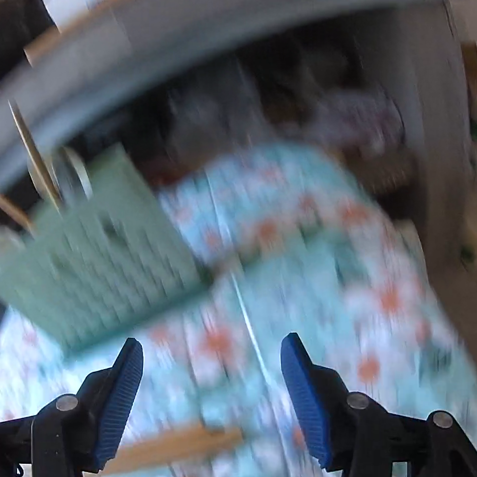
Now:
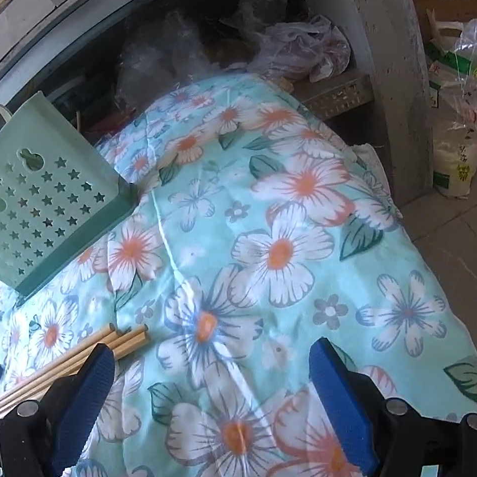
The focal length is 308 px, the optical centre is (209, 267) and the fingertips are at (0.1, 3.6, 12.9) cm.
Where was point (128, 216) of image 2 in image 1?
[205, 299]
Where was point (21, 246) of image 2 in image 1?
[79, 307]
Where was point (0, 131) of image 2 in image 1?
[81, 191]
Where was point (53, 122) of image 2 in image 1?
[138, 189]
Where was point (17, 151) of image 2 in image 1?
[95, 214]
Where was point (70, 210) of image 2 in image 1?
[142, 281]
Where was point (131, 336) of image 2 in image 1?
[224, 436]
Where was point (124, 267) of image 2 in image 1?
[209, 359]
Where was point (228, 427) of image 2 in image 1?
out of view
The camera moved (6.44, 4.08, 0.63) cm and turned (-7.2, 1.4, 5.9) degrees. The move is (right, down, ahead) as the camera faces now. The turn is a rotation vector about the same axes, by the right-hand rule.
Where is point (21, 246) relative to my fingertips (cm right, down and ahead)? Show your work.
Match in image 1: (79, 307)
Lens distortion: too large to triangulate
Depth by eye ≈ 27.3 cm
Right of the camera ≈ -19.2 cm
Down from the camera ≈ -2.2 cm
From the fingertips = (right, down, depth) - fingertips = (-19.2, -2.2, 27.3) - (0.1, 3.6, 12.9) = (-19.3, -5.8, 14.4) cm
Would the fingertips close on that exact spot? no
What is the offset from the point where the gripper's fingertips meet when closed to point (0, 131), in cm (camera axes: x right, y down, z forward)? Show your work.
Match in image 1: (81, 191)
Lens distortion: too large to triangulate
Depth by eye ≈ 18.9 cm
Right of the camera ≈ -16.9 cm
Down from the camera ≈ -11.1 cm
From the fingertips = (right, down, depth) - fingertips = (-16.9, -11.1, 18.9) - (0.1, 3.6, 12.9) = (-17.0, -14.7, 6.0) cm
Would the fingertips close on that exact spot? no
